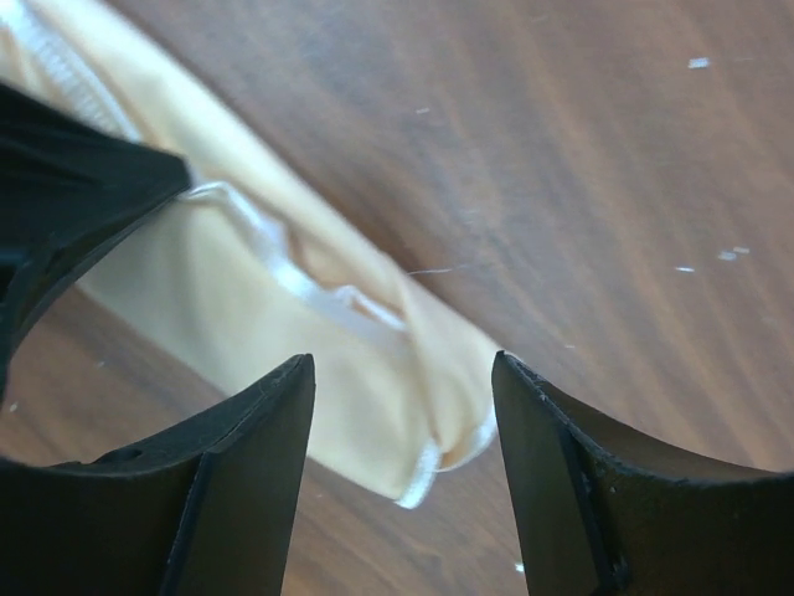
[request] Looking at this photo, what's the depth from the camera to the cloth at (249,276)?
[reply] around 20.3 cm
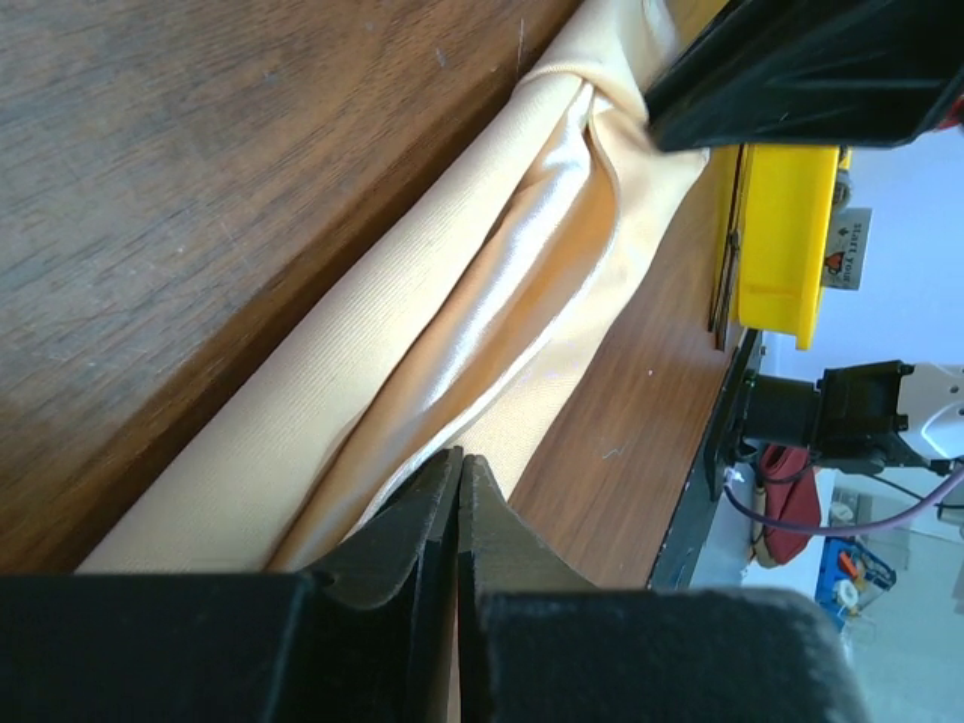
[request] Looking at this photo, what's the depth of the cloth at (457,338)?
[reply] around 12.6 cm
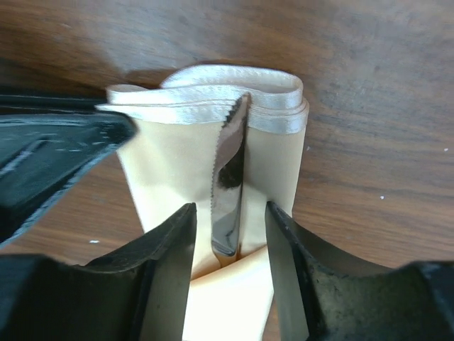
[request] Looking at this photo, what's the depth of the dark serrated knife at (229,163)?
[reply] around 13.4 cm
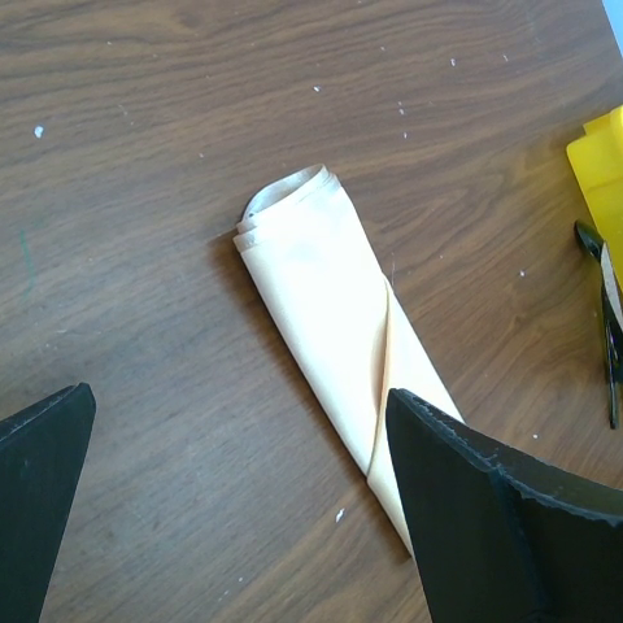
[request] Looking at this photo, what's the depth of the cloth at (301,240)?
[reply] around 28.6 cm
